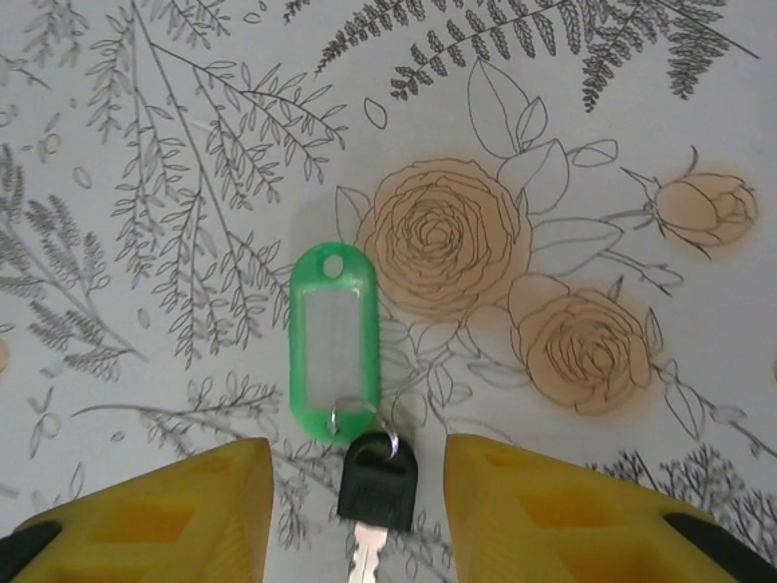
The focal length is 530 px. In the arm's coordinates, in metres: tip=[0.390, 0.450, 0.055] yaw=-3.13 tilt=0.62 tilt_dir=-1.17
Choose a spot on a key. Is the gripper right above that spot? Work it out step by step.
Key: at (379, 481)
Where the gripper would land: (390, 432)
Gap right in the image: about -0.003 m
Gap up in the image: about -0.011 m
Image right, in the arm's axes = (cos(yaw), sin(yaw)) = (cos(-3.13), sin(-3.13)) = (-1.000, -0.012)
Image up, in the arm's axes = (-sin(yaw), cos(yaw)) = (0.012, -1.000)
Move = gap right * image right + gap up * image up = -0.003 * (-1.000, -0.012) + (-0.011) * (0.012, -1.000) = (0.003, 0.011) m
New position = tip + move = (0.390, 0.450) + (0.003, 0.011) = (0.393, 0.461) m
Distance to move = sqrt(0.003^2 + 0.011^2) = 0.011 m
Lined up (within 0.02 m)? 0.011 < 0.02, so yes
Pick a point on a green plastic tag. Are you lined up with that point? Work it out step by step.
Green plastic tag: at (332, 339)
Where the gripper would land: (390, 432)
Gap right in the image: about -0.015 m
Gap up in the image: about 0.021 m
Image right, in the arm's axes = (cos(yaw), sin(yaw)) = (cos(-3.13), sin(-3.13)) = (-1.000, -0.012)
Image up, in the arm's axes = (-sin(yaw), cos(yaw)) = (0.012, -1.000)
Move = gap right * image right + gap up * image up = -0.015 * (-1.000, -0.012) + 0.021 * (0.012, -1.000) = (0.015, -0.021) m
New position = tip + move = (0.390, 0.450) + (0.015, -0.021) = (0.405, 0.429) m
Distance to move = sqrt(0.015^2 + (-0.021)^2) = 0.026 m
Lined up (within 0.02 m)? 0.026 >= 0.02, so no
